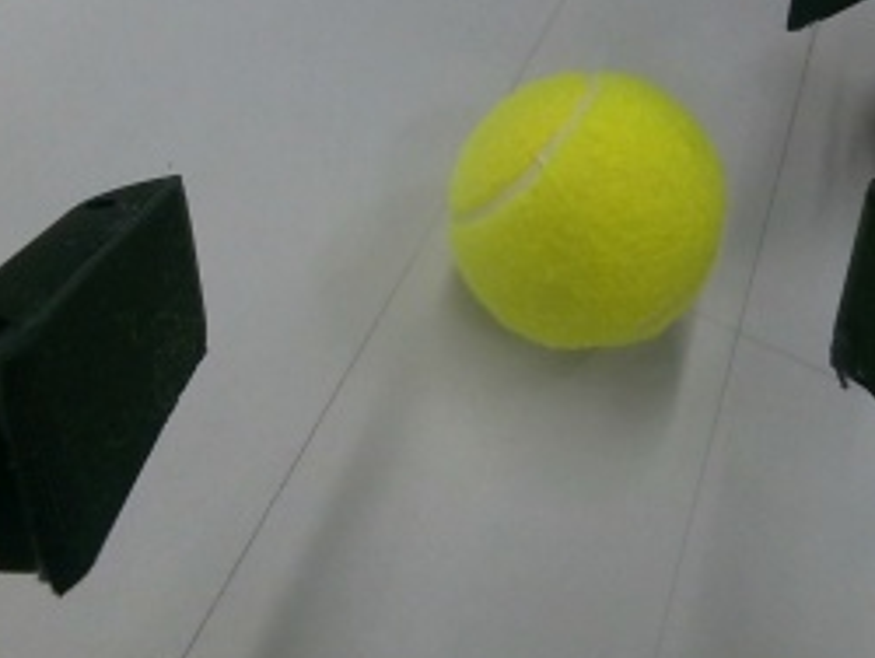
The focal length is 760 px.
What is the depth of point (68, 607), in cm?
15.2
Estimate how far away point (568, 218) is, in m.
0.16
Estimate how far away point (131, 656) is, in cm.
15.0
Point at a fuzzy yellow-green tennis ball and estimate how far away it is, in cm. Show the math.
Position in the image: (589, 180)
Edge pixels: (449, 211), (722, 211)
Apparent span = 722 - 449 = 273 px
Actual span ≈ 6.2 cm
Depth = focal length × actual span / apparent span = 760 × 6.2 / 273 = 17.3 cm
